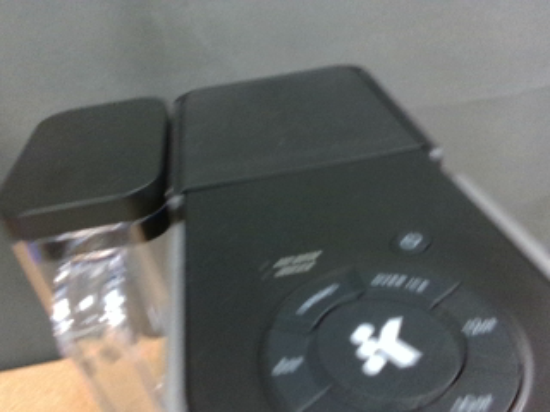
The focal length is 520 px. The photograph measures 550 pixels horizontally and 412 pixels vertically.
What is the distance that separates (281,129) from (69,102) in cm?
26.7

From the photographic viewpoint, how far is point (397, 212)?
19.4cm

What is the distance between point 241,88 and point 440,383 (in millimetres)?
232

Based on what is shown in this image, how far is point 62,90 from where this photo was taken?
1.477 ft

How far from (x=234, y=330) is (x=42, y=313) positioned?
463 millimetres

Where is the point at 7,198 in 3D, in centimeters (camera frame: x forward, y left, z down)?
(24.0, 12.5, -0.3)

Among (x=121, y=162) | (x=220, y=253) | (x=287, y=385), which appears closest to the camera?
(x=287, y=385)

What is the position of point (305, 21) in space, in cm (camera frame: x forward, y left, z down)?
(46.4, -1.9, -16.2)

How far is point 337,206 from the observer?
0.202 metres

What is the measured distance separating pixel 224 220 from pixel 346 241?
0.164 ft

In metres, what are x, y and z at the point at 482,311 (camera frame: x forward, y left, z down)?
(0.147, -0.055, 0.029)

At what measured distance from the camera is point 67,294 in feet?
0.746

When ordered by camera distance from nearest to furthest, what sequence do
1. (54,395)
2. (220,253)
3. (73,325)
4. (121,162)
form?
(220,253) < (73,325) < (121,162) < (54,395)

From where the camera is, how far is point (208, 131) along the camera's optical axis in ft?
0.902

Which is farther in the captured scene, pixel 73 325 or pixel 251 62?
pixel 251 62

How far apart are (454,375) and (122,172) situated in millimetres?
174

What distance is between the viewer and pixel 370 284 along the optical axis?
6.39 inches

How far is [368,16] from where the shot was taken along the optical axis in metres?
0.477

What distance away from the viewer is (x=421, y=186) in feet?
0.677

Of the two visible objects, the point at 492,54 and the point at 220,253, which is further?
the point at 492,54

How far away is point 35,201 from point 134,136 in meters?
0.064

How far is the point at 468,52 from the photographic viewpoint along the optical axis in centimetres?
50.3

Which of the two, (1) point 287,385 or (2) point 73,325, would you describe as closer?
(1) point 287,385
